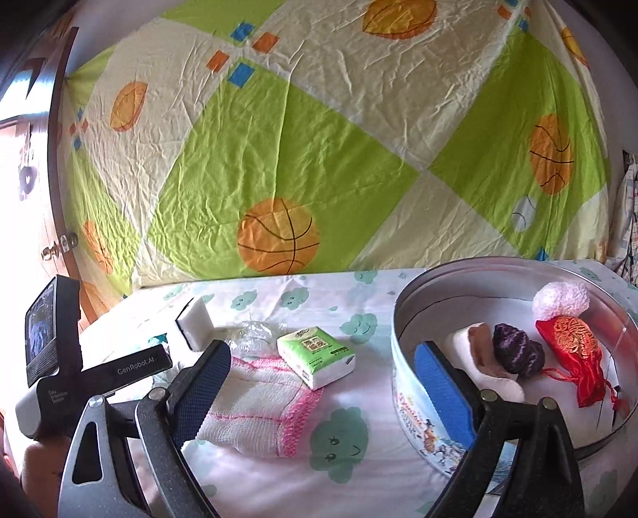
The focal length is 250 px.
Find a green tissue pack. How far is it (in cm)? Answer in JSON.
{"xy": [315, 355], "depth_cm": 21.4}
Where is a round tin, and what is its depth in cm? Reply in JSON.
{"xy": [415, 403], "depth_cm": 12.8}
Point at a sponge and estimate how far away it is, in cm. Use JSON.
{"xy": [195, 323], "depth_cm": 28.2}
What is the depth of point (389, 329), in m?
0.277
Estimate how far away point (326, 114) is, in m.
0.304
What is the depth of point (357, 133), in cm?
31.2
